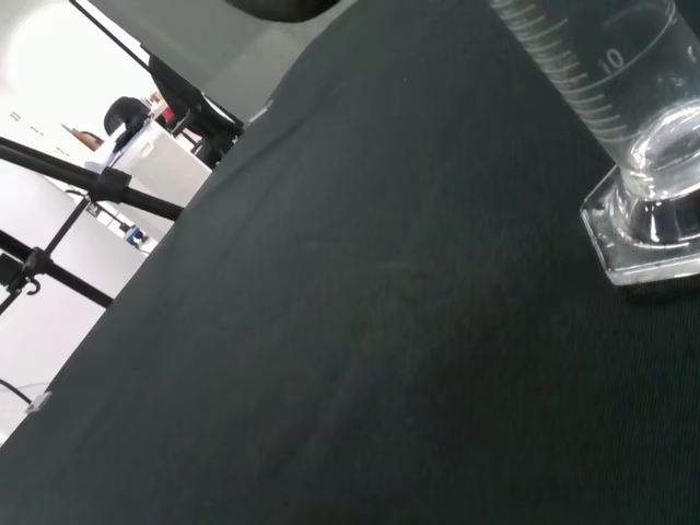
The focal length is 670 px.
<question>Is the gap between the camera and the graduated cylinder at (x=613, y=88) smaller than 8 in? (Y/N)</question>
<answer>Y</answer>
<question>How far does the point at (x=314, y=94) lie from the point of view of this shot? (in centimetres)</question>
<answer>around 63 cm</answer>
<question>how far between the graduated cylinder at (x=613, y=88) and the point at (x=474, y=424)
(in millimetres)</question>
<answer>around 83 mm</answer>
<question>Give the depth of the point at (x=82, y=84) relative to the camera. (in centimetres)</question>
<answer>around 703 cm</answer>
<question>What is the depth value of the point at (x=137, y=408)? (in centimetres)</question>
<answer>around 37 cm</answer>
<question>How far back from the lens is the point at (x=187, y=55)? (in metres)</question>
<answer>around 2.31 m</answer>
